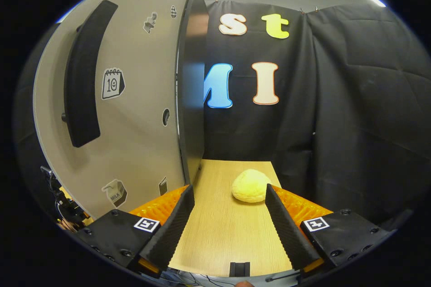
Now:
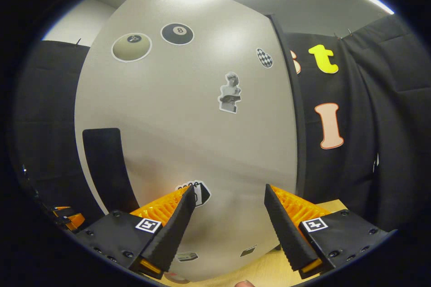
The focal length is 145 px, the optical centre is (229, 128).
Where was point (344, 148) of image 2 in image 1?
[280, 108]
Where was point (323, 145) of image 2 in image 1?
[255, 100]
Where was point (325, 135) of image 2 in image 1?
[259, 91]
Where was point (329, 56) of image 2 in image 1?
[283, 24]
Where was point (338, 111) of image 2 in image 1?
[277, 71]
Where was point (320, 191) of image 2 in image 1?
[251, 149]
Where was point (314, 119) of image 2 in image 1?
[249, 74]
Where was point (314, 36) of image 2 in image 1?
[276, 7]
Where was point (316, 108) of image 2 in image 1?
[254, 65]
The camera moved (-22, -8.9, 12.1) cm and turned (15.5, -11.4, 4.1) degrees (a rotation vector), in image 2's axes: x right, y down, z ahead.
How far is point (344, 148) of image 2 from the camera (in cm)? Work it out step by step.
Match in image 1: (280, 108)
Lens distortion: too large to triangulate
Estimated depth ~ 67.3 cm
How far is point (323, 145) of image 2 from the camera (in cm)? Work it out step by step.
Match in image 1: (255, 100)
Lens distortion: too large to triangulate
Estimated depth ~ 70.6 cm
